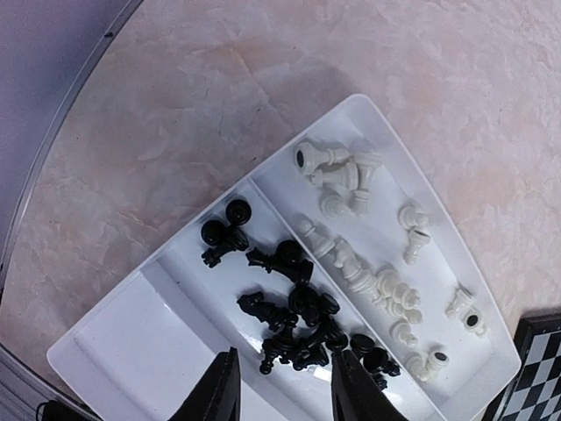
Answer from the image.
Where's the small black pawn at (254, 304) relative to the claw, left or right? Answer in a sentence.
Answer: To line up with the small black pawn at (254, 304), the gripper must shift left.
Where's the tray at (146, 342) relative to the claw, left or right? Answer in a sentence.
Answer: To line up with the tray at (146, 342), the gripper must shift left.
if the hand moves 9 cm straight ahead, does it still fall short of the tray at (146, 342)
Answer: Nope.
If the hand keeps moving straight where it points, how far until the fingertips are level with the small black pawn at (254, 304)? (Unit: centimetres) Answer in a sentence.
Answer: Ignoring sideways offset, the small black pawn at (254, 304) is ahead of the fingertips along the tool axis by 8.1 cm.
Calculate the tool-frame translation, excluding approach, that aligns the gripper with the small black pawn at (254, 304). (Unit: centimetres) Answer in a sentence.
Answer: In the end effector's frame, pointing the fingers straight at the small black pawn at (254, 304) calls for a shift of 1.8 cm left and 4.9 cm down.
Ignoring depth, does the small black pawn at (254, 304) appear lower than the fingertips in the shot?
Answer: Nope.
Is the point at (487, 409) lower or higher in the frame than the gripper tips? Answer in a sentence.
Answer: In the frame, the point at (487, 409) appears lower than the gripper tips.
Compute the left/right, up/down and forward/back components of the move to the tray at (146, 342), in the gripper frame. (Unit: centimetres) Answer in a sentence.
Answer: The TCP reaches the tray at (146, 342) after a tool-frame translation of 9.5 cm left, 7.9 cm down and 6.8 cm forward.
